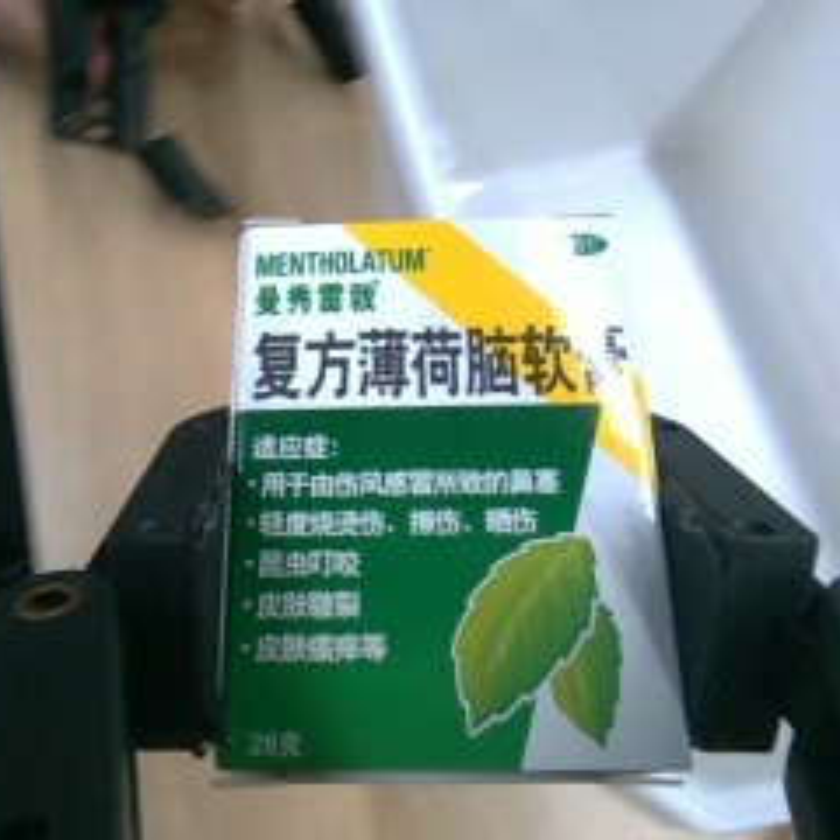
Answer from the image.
Q1. Can you estimate how wide the box at (453, 649) actually is in cm?
A1. 4.8 centimetres

